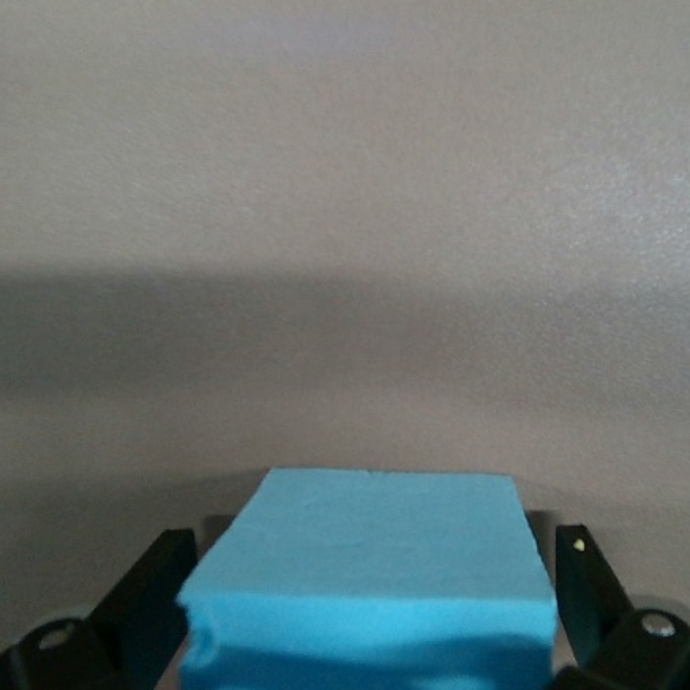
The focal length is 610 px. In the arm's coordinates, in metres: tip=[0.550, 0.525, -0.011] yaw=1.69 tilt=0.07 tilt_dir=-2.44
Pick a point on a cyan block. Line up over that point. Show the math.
Cyan block: pixel (376, 566)
Spot straight below the gripper: (378, 536)
Offset right in the image ≈ 0.005 m
Offset up in the image ≈ 0.018 m (as if seen from straight overhead; perspective puts the point's pixel below the landing spot)
Image right, in the arm's axes = (cos(yaw), sin(yaw)) = (cos(1.69), sin(1.69)) = (-0.119, 0.993)
Image up, in the arm's axes = (-sin(yaw), cos(yaw)) = (-0.993, -0.119)
Move = offset right * image right + offset up * image up = 0.005 * (-0.119, 0.993) + 0.018 * (-0.993, -0.119) = (-0.018, 0.003) m
New position = tip + move = (0.550, 0.525) + (-0.018, 0.003) = (0.532, 0.528) m
Length of the move = sqrt((-0.018)^2 + 0.003^2) = 0.018 m
Already lined up (within 0.02 m)? 0.018 < 0.02, so yes
